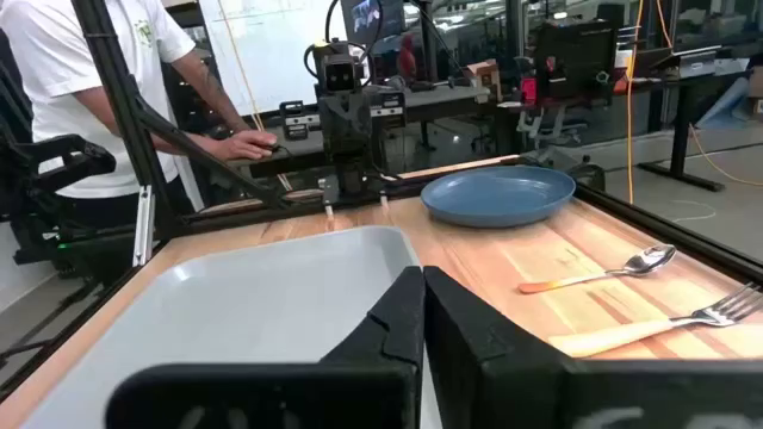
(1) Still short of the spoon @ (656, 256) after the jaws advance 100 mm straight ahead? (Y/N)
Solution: Y
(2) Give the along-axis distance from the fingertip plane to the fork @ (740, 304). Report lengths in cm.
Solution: Approximately 20.6 cm
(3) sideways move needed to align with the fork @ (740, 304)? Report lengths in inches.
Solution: 12.3 in right
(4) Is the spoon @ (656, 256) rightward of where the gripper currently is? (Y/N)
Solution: Y
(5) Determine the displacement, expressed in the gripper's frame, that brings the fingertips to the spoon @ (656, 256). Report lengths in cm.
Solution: 27.8 cm right, 13.1 cm down, 27.8 cm forward
